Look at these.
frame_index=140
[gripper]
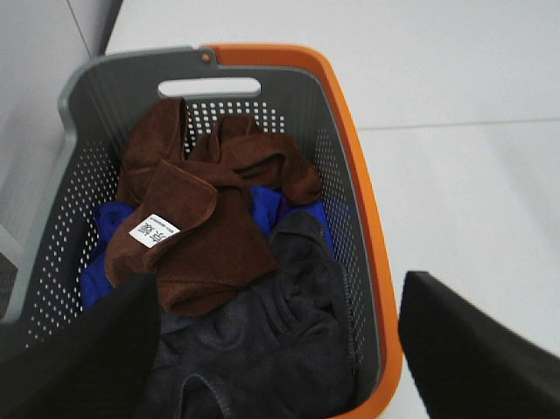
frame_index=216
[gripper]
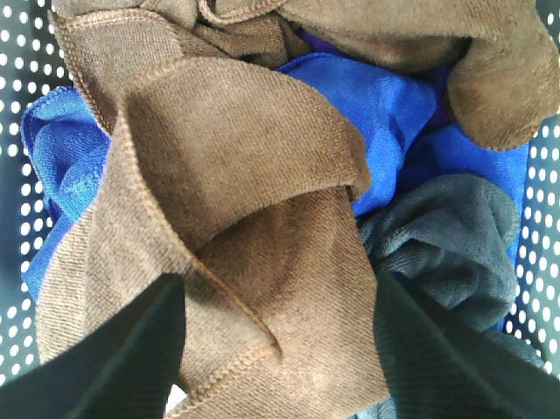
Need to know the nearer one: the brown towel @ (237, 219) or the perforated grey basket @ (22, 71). brown towel
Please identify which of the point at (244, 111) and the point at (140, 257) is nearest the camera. point at (140, 257)
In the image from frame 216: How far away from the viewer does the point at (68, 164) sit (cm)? 20.5
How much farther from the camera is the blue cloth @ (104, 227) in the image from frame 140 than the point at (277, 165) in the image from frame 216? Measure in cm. 28.2
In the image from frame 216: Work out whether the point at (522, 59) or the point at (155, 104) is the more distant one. point at (522, 59)
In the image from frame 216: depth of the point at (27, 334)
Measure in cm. 22.7
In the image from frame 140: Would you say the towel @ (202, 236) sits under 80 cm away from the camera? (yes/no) yes
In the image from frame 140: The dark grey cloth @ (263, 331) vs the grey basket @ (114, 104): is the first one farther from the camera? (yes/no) no
